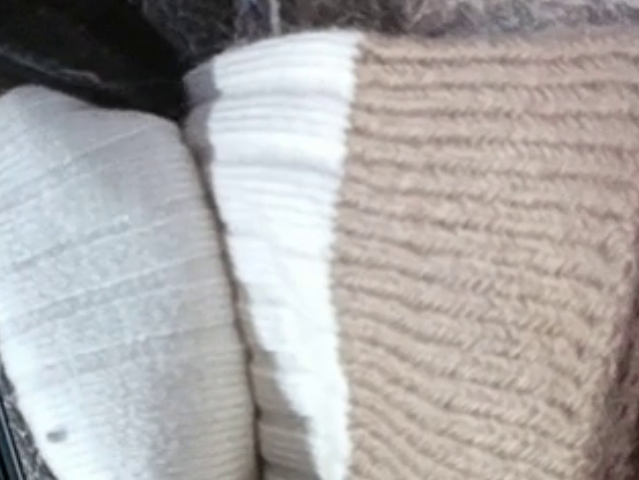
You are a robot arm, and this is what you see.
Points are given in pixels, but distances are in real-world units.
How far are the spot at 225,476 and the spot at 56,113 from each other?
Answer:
4.3 centimetres.
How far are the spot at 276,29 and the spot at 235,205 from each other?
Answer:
2.2 centimetres.
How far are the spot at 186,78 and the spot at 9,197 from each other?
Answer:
2.5 centimetres.
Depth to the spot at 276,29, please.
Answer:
7.9 centimetres.
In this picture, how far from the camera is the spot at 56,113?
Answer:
7.1 centimetres.
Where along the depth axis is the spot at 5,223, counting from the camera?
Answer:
7.1 centimetres.
